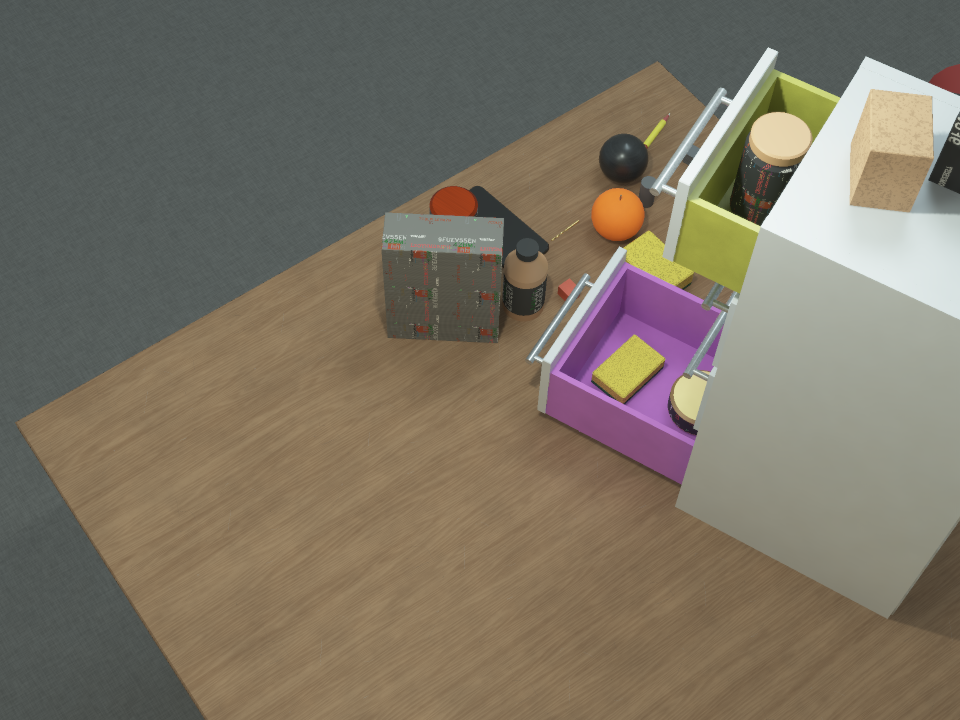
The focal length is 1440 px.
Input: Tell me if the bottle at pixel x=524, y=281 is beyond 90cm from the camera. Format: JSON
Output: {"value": true}
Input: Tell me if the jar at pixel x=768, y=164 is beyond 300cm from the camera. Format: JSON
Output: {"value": false}
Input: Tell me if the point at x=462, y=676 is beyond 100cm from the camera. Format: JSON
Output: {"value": true}
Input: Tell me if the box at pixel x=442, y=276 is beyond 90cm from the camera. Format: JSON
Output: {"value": true}
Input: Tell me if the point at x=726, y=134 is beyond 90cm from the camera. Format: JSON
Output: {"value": true}
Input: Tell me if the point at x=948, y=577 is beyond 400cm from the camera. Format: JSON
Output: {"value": false}
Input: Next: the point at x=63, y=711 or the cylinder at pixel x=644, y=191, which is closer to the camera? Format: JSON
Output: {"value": "cylinder at pixel x=644, y=191"}
